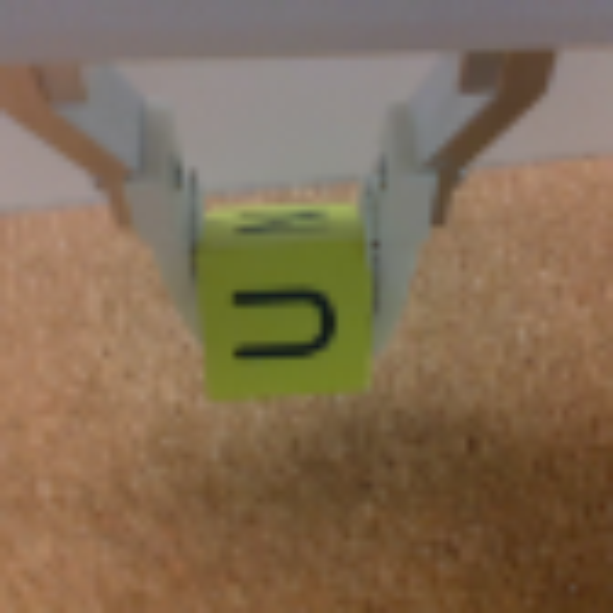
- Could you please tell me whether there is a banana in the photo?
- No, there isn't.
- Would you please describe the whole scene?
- A gripper with two pale fingers is holding a yellow-green cube marked with dark letters. Below it is a brown, speckled surface that looks like cork, and a plain greyish area is visible behind the gripper.
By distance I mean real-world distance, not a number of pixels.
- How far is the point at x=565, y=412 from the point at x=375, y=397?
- 5.8cm
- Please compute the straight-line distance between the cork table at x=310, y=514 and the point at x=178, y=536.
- 3.6cm
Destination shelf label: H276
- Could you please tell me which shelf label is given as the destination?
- The destination shelf label is H276.
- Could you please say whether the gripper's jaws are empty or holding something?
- The gripper's jaws are closed around an object.
